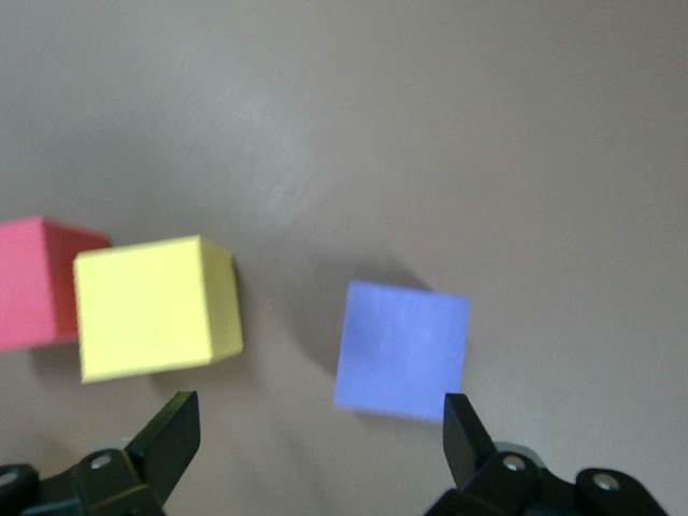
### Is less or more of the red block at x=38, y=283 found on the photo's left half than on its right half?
More.

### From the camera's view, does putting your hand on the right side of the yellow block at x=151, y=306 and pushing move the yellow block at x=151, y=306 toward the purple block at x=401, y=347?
No.

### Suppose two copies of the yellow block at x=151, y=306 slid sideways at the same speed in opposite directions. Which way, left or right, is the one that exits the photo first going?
Left.

